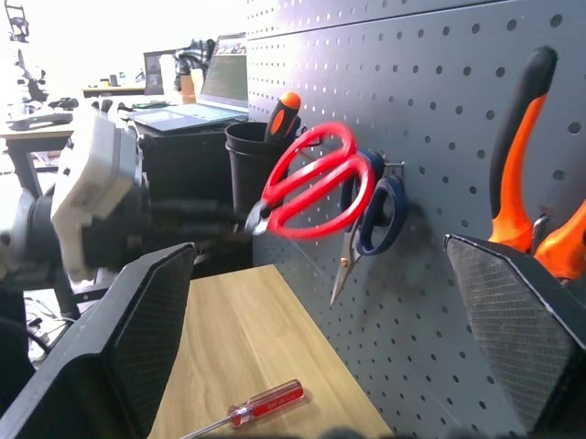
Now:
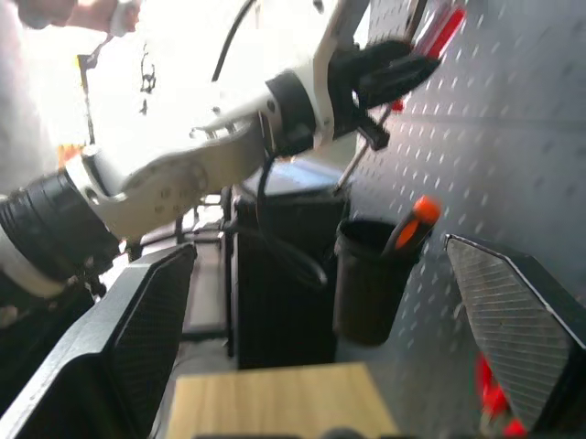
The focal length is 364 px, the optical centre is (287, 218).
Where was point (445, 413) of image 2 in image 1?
[327, 270]
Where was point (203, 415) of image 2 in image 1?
hidden
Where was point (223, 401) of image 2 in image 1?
hidden
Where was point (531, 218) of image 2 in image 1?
[361, 96]
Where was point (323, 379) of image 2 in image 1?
[239, 279]
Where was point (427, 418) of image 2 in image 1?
[317, 281]
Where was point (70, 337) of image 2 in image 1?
on the gripper
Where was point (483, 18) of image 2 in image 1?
out of view
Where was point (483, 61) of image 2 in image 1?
out of view
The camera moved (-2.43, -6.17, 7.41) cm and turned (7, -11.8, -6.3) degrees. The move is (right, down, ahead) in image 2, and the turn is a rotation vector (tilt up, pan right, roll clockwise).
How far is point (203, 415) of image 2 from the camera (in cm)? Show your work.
Same point in image 1: hidden, so can't triangulate
Estimated depth ≈ 46.1 cm
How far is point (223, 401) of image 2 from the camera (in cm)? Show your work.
Same point in image 1: hidden, so can't triangulate
Estimated depth ≈ 48.6 cm
